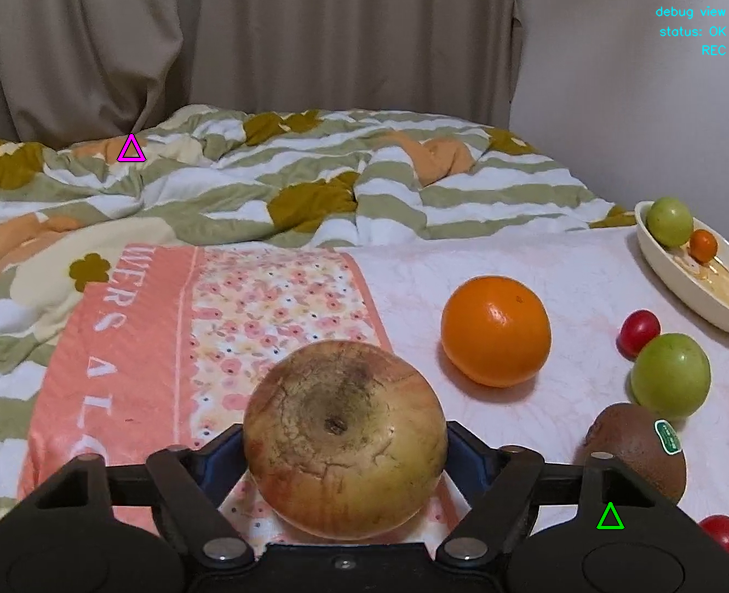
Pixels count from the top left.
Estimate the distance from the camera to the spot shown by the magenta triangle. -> That's 801 millimeters.
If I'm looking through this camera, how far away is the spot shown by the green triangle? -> Around 62 millimeters.
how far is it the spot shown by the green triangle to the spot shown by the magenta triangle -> roughly 1025 millimeters
